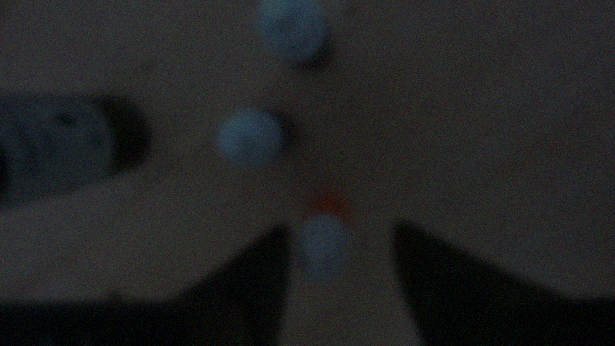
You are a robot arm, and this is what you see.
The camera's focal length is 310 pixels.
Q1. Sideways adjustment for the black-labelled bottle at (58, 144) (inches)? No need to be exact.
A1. left: 3

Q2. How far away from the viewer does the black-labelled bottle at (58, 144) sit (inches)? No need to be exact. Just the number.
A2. 4

